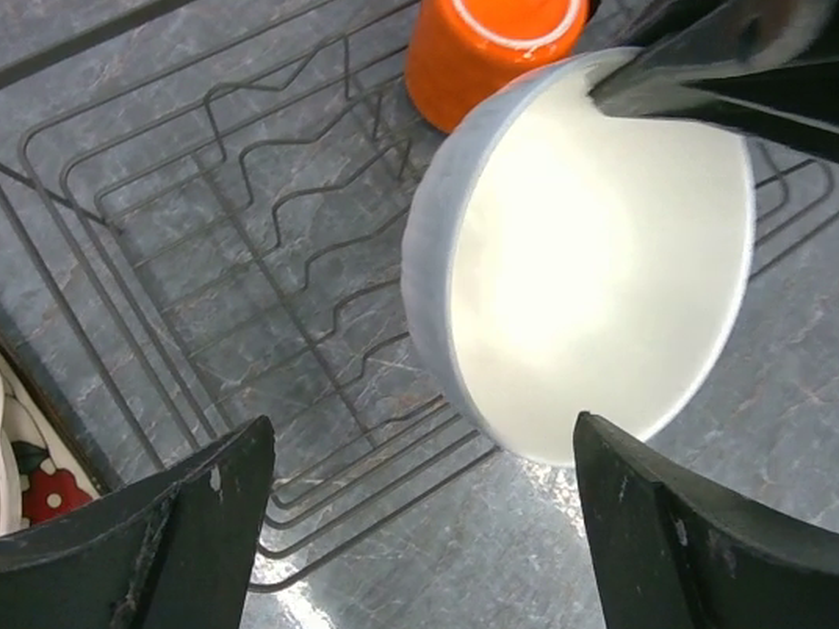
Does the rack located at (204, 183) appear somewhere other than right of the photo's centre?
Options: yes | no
yes
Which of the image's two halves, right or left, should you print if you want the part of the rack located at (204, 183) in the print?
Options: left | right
left
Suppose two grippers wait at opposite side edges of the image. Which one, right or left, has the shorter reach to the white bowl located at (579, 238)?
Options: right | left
right
